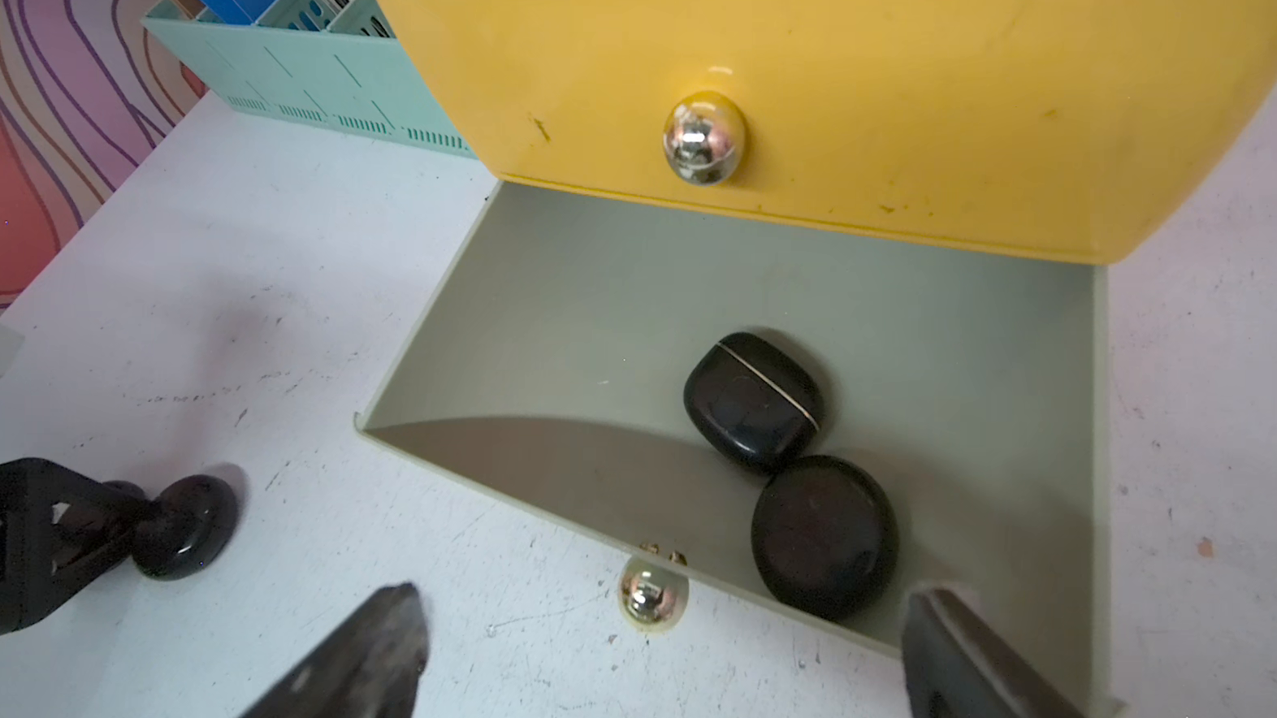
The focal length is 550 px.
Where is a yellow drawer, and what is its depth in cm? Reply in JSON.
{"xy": [1006, 102], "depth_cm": 12.1}
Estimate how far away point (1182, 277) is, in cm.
23.7
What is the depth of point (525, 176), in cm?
21.9
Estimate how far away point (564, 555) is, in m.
0.245
